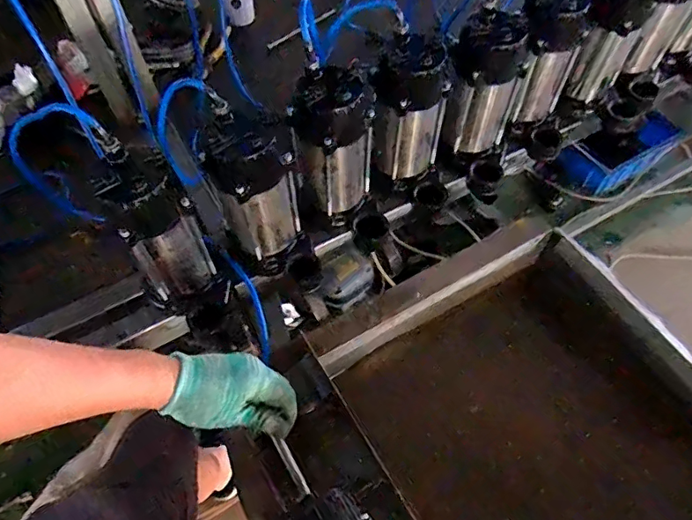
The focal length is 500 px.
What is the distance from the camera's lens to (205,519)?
4.056 feet

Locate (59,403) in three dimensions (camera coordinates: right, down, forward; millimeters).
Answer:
(-236, 118, 412)

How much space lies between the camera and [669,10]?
2.635 feet

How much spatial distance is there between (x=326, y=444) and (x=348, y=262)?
0.803m

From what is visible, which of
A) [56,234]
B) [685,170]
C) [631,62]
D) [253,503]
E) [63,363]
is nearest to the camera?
[63,363]

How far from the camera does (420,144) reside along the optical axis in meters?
0.740

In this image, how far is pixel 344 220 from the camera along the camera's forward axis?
75.4 cm

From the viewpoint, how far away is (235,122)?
1.850ft

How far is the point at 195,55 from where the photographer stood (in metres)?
0.988

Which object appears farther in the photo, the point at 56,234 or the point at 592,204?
the point at 592,204

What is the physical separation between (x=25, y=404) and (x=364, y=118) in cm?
47.5

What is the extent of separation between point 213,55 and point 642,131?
1454 millimetres

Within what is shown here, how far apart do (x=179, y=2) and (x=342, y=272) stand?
0.748 m

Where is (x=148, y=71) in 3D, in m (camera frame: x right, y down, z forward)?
(-0.368, -0.350, 0.932)

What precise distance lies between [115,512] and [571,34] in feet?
2.889

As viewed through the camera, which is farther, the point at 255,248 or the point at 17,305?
the point at 17,305

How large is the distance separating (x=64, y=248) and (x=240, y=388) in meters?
0.452

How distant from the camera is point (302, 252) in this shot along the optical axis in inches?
29.21

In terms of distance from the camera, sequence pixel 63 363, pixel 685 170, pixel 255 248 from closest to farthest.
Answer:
pixel 63 363 < pixel 255 248 < pixel 685 170

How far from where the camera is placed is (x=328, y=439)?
61.1cm

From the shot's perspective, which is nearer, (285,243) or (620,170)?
(285,243)

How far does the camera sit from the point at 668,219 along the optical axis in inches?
67.86

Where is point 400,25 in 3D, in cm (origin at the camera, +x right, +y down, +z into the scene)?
(7.0, -30.5, 64.9)
